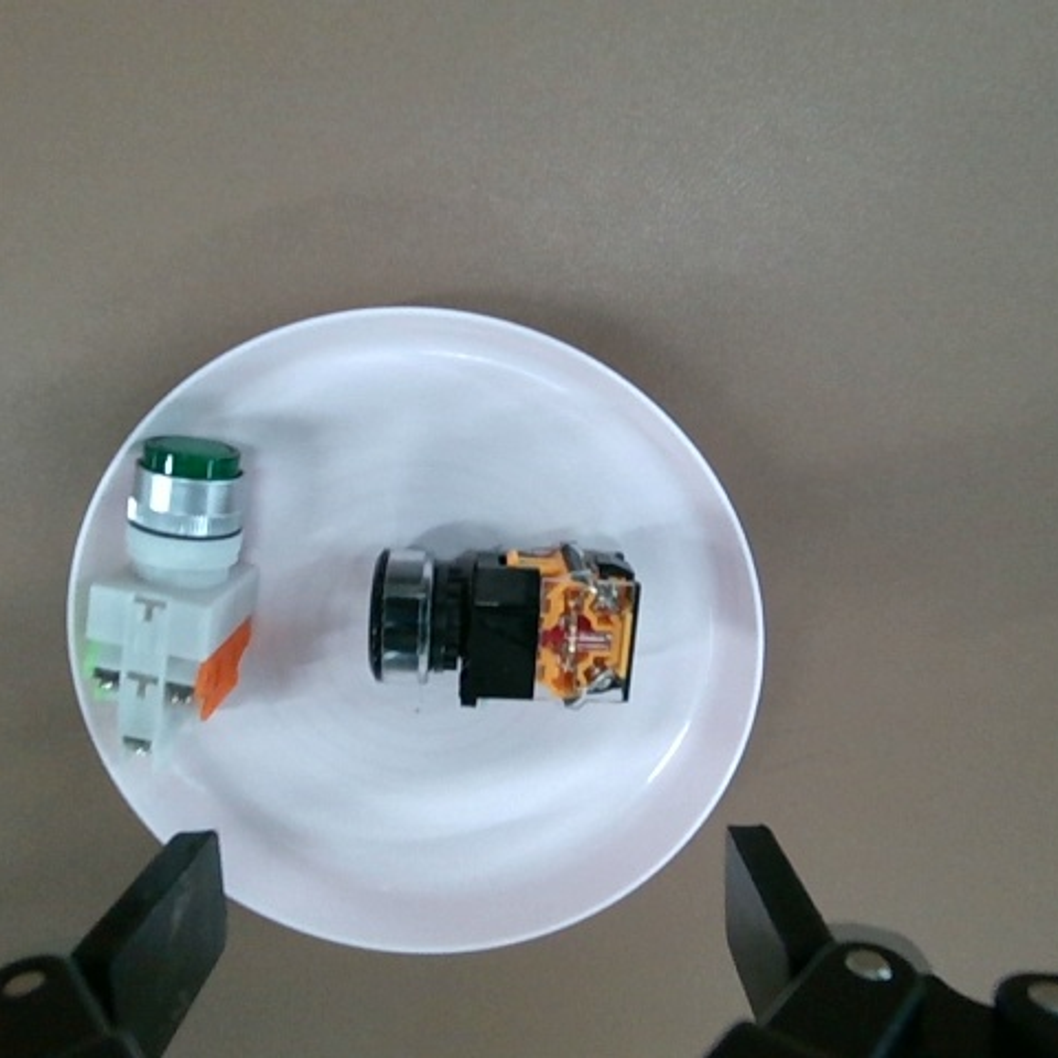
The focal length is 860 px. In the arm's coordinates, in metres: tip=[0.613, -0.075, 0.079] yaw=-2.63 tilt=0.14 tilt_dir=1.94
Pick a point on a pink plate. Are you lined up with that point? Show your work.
Pink plate: pixel (481, 422)
Going straight down, the gripper lands at: (489, 708)
Error right in the picture ≈ -0.002 m
Error up in the picture ≈ 0.070 m
Picture right, in the arm's axes = (cos(yaw), sin(yaw)) = (cos(-2.63), sin(-2.63)) = (-0.872, -0.490)
Picture up, in the arm's axes = (-sin(yaw), cos(yaw)) = (0.490, -0.872)
Move = error right × picture right + error up × picture up = -0.002 × (-0.872, -0.490) + 0.070 × (0.490, -0.872) = (0.036, -0.060) m
Target = tip + move = (0.613, -0.075) + (0.036, -0.060) = (0.649, -0.135) m
Length of the move = √(0.036² + (-0.060)²) = 0.070 m
Lined up (within 0.02 m)? 0.070 ≥ 0.02, so no
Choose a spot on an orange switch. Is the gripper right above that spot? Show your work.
Orange switch: pixel (505, 627)
Going straight down, the gripper lands at: (489, 708)
Error right in the picture ≈ 0.004 m
Error up in the picture ≈ 0.022 m
Picture right, in the arm's axes = (cos(yaw), sin(yaw)) = (cos(-2.63), sin(-2.63)) = (-0.872, -0.490)
Picture up, in the arm's axes = (-sin(yaw), cos(yaw)) = (0.490, -0.872)
Move = error right × picture right + error up × picture up = 0.004 × (-0.872, -0.490) + 0.022 × (0.490, -0.872) = (0.007, -0.021) m
Target = tip + move = (0.613, -0.075) + (0.007, -0.021) = (0.620, -0.096) m
Length of the move = √(0.007² + (-0.021)²) = 0.022 m
Lined up (within 0.02 m)? 0.022 ≥ 0.02, so no
